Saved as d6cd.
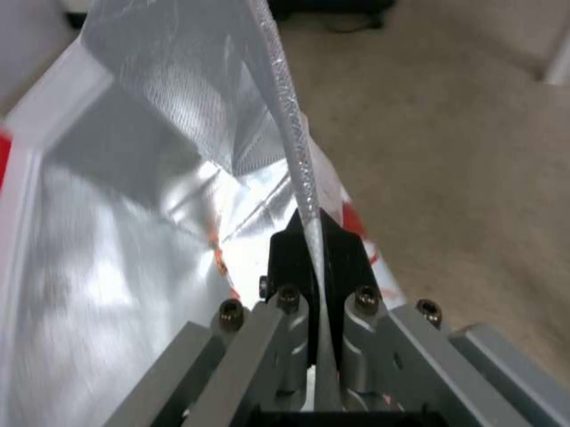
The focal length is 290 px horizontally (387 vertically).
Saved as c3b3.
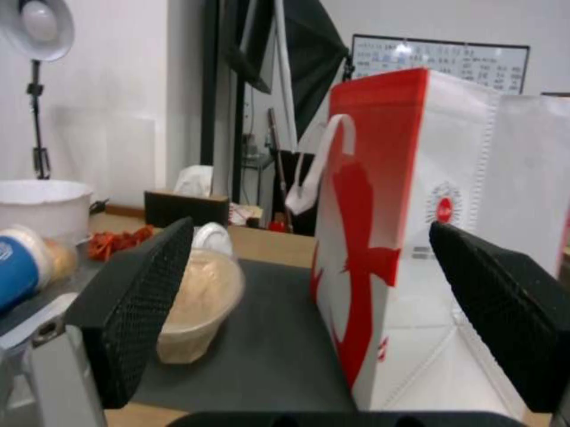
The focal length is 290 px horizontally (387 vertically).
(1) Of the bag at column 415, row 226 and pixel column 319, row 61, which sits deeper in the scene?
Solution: Pixel column 319, row 61.
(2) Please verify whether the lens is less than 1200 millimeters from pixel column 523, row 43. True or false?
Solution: False.
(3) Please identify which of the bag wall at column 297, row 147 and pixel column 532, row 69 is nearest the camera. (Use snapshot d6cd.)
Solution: The bag wall at column 297, row 147.
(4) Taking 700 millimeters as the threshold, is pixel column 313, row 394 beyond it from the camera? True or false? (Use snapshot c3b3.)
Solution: False.
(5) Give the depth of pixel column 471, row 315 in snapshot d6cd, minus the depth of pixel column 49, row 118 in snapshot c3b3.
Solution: -455 millimeters.
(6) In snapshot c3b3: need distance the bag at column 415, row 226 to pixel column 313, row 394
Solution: Approximately 197 millimeters.
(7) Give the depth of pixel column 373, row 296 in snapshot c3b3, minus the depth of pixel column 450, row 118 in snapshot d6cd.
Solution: -373 millimeters.
